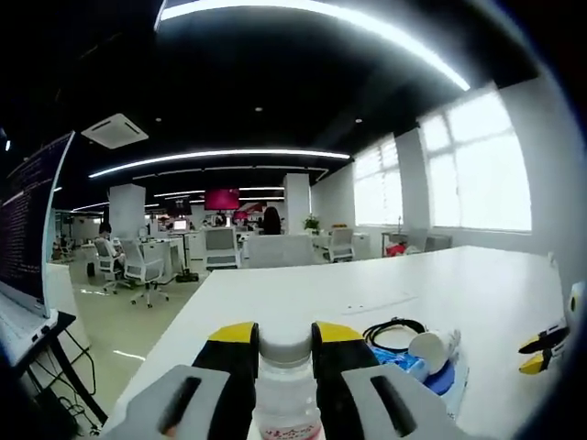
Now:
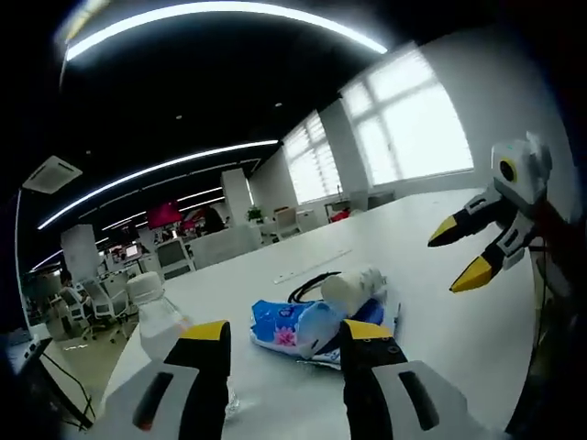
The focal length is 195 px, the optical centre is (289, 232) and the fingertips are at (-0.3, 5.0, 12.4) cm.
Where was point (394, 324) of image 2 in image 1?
[464, 388]
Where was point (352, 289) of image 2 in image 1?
[443, 349]
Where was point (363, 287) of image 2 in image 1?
[450, 348]
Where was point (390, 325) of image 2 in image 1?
[459, 388]
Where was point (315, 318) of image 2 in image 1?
[414, 374]
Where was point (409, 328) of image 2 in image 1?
[471, 393]
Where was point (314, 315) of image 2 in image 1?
[415, 371]
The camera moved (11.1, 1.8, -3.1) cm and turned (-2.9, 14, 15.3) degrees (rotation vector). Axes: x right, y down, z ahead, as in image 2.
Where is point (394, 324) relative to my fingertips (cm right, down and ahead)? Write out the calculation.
In image 1: (464, 388)
Lens distortion: too large to triangulate
Depth by eye ~ 20.4 cm
Right of the camera ~ 13.6 cm
Down from the camera ~ 11.9 cm
From the fingertips = (right, down, depth) - fingertips = (13.6, 11.9, 20.4) - (-0.3, 5.0, 12.4) = (13.9, 6.9, 8.0) cm
Is that point where the fingertips would close? no
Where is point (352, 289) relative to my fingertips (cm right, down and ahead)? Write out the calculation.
In image 1: (443, 349)
Lens distortion: too large to triangulate
Depth by eye ~ 25.1 cm
Right of the camera ~ 8.7 cm
Down from the camera ~ 7.8 cm
From the fingertips = (right, down, depth) - fingertips = (8.7, 7.8, 25.1) - (-0.3, 5.0, 12.4) = (9.0, 2.8, 12.7) cm
Is that point where the fingertips would close? no
